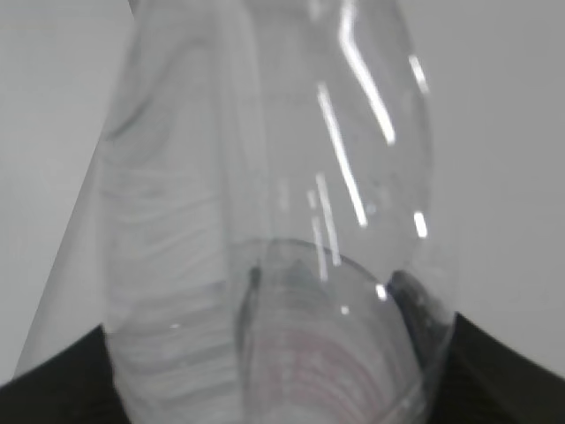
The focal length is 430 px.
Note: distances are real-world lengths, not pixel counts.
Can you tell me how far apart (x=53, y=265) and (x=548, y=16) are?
0.608 metres

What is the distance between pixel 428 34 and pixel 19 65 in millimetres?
457

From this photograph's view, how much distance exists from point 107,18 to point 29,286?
0.492 meters

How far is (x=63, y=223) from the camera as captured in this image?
598mm

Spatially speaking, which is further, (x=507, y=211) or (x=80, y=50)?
(x=80, y=50)

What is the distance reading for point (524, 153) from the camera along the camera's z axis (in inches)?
14.76

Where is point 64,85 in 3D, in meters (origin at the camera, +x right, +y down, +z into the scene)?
(-0.307, -0.155, 0.609)

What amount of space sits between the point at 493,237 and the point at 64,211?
535mm

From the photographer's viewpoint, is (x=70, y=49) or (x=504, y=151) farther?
(x=70, y=49)

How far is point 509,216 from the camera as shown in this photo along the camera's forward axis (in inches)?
14.90

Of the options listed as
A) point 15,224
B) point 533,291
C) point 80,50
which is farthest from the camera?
point 80,50

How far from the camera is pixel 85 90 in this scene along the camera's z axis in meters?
0.669

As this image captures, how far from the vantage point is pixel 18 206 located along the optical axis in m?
0.501

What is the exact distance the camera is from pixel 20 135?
1.675 ft

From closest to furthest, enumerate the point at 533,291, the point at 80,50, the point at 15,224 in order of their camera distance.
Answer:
the point at 533,291 → the point at 15,224 → the point at 80,50

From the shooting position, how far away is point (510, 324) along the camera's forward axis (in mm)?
369

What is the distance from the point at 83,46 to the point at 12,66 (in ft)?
0.636

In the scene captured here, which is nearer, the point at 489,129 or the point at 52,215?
the point at 489,129

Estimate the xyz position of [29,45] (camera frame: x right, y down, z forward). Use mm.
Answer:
(-311, -184, 532)

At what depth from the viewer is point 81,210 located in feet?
2.022

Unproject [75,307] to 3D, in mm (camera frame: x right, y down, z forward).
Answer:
(-252, 134, 526)

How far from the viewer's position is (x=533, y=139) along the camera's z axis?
373 mm

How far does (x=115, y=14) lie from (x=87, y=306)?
0.532 m
